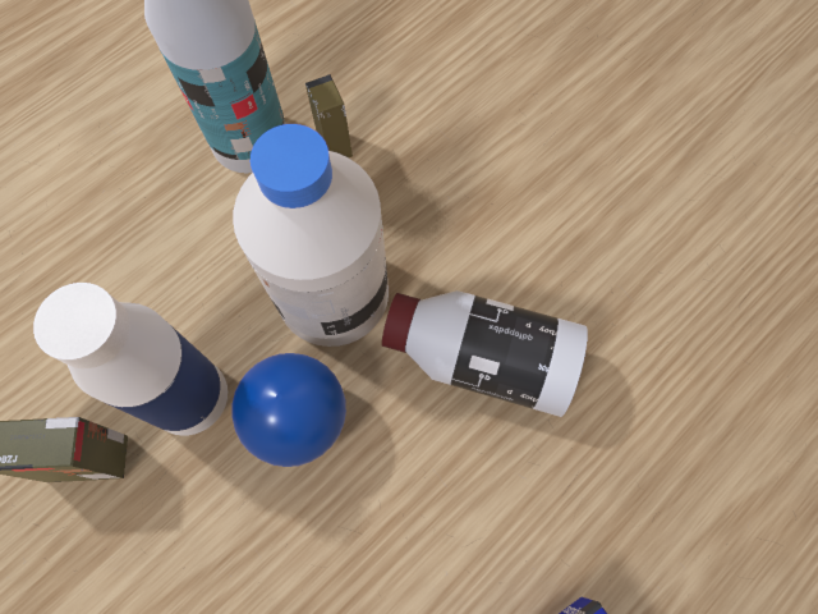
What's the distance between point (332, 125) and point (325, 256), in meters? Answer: 0.134 m
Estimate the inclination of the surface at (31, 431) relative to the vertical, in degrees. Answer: 90°
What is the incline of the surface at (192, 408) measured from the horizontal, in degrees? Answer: 90°
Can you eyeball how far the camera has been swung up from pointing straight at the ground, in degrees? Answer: 20°
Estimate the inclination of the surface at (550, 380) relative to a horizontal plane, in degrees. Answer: 36°
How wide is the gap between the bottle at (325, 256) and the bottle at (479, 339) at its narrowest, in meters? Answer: 0.008 m
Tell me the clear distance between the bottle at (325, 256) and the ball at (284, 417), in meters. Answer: 0.015 m
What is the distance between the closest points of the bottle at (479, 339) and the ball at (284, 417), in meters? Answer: 0.029 m
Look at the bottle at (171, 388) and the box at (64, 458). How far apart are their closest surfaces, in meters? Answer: 0.015 m
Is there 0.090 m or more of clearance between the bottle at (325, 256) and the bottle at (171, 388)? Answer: no
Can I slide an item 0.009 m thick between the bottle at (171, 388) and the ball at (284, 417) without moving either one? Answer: yes
